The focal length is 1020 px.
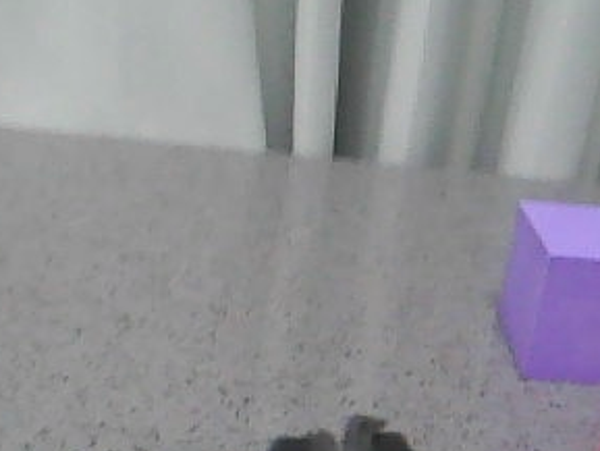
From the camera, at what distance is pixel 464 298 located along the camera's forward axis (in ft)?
1.633

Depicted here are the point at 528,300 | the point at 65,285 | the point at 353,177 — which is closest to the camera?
the point at 528,300

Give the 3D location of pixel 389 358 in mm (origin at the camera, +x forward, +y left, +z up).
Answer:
(435, -38, -57)

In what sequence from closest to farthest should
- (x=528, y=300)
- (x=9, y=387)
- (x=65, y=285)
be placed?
(x=9, y=387)
(x=528, y=300)
(x=65, y=285)

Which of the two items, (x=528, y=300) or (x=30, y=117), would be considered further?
(x=30, y=117)

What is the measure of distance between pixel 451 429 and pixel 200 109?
0.346 m

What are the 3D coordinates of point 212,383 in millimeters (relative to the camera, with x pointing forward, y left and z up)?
(404, 35, -63)

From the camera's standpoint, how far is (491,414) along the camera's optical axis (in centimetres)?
40.0

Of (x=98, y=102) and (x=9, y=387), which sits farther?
(x=98, y=102)

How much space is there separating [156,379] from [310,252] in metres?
0.150

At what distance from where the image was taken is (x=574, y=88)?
0.668m

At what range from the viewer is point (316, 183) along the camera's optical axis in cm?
62.8

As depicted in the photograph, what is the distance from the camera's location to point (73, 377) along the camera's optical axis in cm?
40.0

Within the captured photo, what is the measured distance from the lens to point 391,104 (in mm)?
681

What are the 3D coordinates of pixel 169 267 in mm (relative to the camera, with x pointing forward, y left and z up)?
(501, 64, -20)

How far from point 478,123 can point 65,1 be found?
0.286 m

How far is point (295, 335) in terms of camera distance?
0.448m

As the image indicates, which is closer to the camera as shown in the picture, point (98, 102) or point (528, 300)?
point (528, 300)

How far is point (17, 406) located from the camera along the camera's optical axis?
379mm

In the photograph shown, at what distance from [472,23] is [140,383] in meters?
0.382

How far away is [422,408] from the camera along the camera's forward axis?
1.316 feet

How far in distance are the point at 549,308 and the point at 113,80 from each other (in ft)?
1.184

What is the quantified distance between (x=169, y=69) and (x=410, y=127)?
0.162 meters
